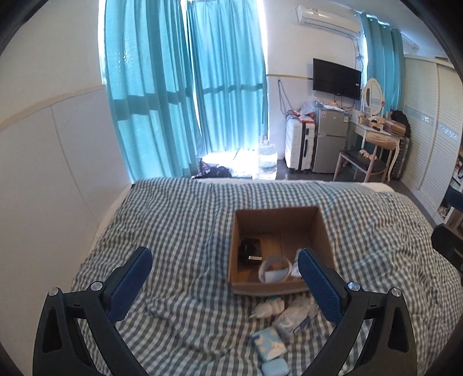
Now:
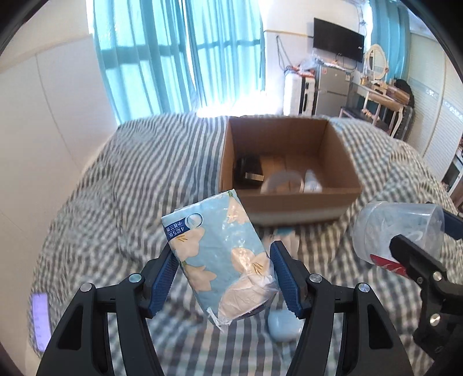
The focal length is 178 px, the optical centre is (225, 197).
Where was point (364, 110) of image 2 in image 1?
[361, 151]
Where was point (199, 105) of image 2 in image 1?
[205, 153]
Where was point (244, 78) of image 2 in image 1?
[247, 124]
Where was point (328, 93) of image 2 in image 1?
[328, 137]
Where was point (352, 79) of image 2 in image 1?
[351, 118]
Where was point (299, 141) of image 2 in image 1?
[293, 223]
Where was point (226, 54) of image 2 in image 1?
[230, 100]
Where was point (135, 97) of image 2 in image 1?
[145, 148]
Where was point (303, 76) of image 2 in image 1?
[303, 122]
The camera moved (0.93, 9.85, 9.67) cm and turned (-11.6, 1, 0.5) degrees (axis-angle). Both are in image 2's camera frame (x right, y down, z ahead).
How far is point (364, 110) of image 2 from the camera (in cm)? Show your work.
Match in image 1: (361, 151)
Lens distortion: too large to triangulate
Estimated depth ≈ 118.3 cm
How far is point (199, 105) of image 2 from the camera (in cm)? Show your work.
Match in image 1: (205, 153)
Lens distortion: too large to triangulate
Estimated depth ≈ 191.7 cm
